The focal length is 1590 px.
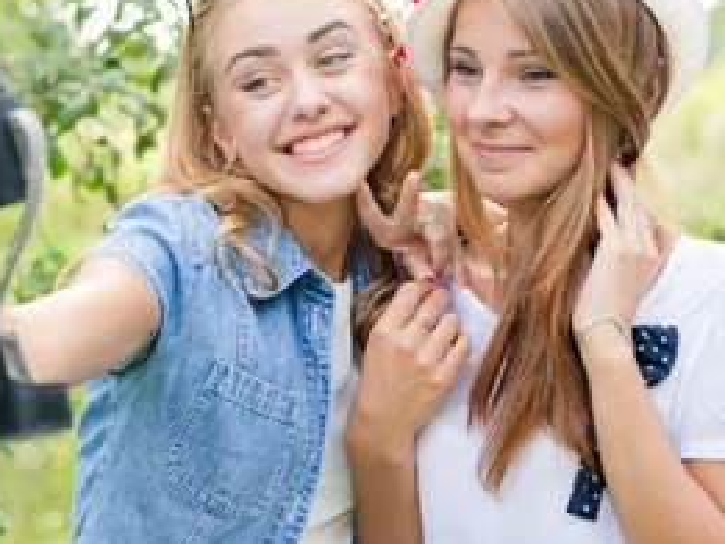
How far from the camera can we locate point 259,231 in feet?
6.99

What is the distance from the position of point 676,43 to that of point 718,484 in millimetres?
592

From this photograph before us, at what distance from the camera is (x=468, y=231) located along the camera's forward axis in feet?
7.54

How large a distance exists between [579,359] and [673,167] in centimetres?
938

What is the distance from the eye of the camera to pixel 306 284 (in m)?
2.18

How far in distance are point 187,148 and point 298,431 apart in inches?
17.7

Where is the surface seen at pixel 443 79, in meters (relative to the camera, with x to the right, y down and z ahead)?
(0.11, -0.27, 2.24)

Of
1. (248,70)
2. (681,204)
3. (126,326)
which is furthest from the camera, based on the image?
(681,204)

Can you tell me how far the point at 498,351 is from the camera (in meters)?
2.10

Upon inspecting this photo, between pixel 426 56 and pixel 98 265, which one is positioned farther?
pixel 426 56

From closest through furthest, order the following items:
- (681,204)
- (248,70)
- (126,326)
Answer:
(126,326)
(248,70)
(681,204)

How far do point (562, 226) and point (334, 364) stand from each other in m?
0.40

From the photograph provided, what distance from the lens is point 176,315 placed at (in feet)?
6.42

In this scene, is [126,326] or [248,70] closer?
[126,326]

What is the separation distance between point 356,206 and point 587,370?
0.53m

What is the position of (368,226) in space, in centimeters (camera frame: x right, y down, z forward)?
(1, -7, 231)

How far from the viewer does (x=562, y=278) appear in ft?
6.77

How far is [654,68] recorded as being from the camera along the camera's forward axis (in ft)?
7.05

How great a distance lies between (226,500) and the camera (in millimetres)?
2067

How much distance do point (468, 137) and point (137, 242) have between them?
476 mm

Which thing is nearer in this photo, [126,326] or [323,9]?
[126,326]

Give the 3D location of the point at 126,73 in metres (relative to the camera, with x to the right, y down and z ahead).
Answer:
(-0.42, -0.36, 2.83)

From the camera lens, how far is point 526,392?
204 centimetres
